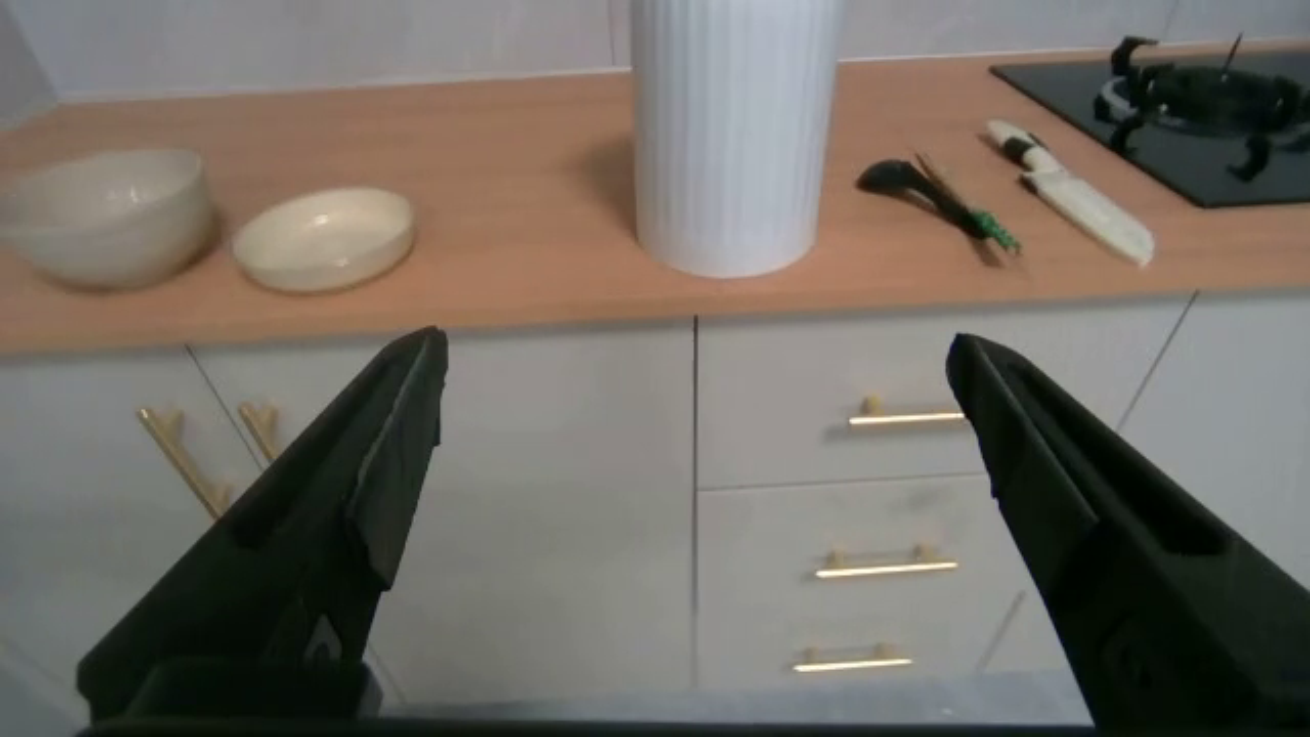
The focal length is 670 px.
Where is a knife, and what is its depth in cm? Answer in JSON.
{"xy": [1065, 191], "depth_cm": 53.9}
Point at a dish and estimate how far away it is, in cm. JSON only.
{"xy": [324, 236], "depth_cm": 52.5}
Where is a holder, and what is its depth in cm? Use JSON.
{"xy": [731, 134], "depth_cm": 39.9}
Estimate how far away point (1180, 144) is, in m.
0.619
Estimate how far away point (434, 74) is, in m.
0.871
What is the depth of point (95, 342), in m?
0.442
